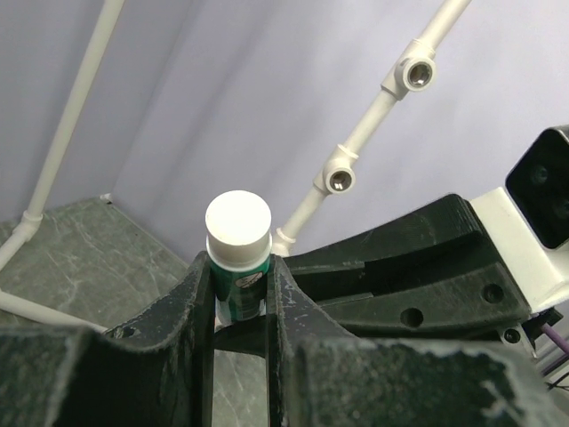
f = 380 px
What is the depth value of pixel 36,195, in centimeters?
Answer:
approximately 68.1cm
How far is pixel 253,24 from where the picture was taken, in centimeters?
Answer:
approximately 80.3cm
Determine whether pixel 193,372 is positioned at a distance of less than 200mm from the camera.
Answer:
yes
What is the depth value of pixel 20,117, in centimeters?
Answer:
approximately 61.4cm
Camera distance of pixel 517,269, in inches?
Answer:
approximately 6.6in
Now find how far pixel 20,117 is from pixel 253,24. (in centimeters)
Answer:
approximately 48.5cm
